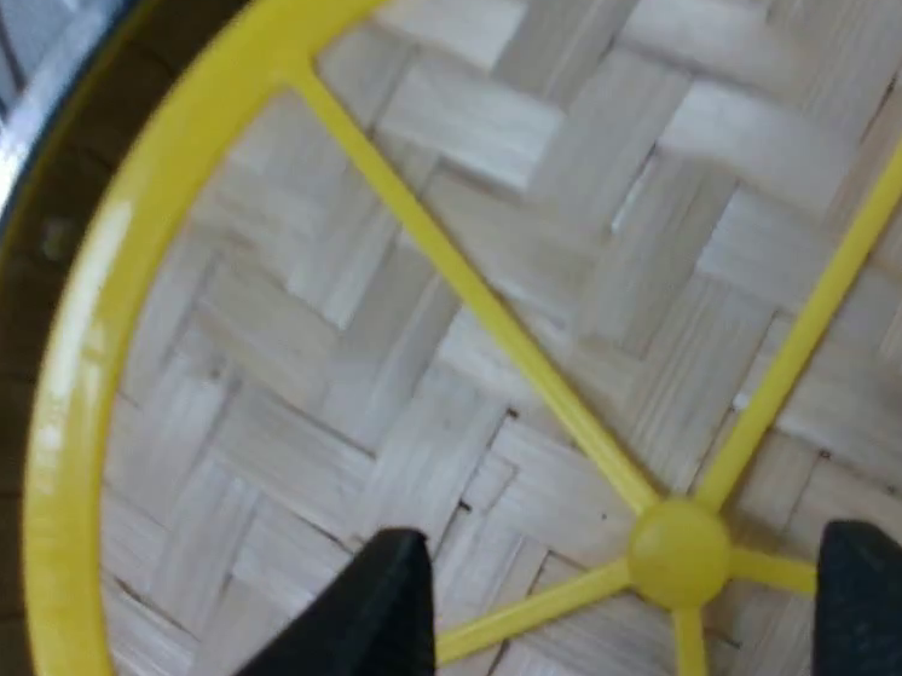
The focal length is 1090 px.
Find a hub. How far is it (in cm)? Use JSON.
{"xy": [678, 552], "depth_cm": 18.5}
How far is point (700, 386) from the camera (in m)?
0.192
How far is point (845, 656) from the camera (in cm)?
10.5
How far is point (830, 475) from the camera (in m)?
0.186
